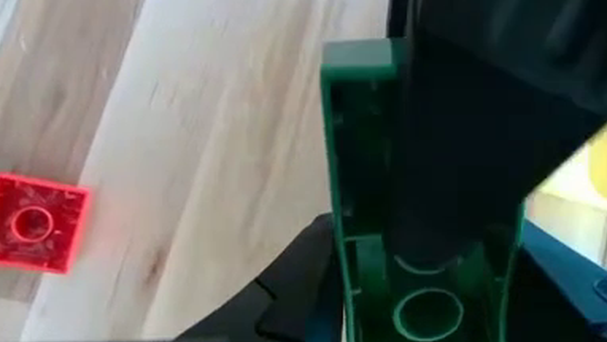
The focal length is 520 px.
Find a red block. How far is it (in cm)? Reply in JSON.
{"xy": [35, 209], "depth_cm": 19.1}
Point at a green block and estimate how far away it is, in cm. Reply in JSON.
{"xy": [425, 330], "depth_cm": 9.6}
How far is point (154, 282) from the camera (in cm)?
22.6
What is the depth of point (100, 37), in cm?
22.1
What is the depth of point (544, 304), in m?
0.073
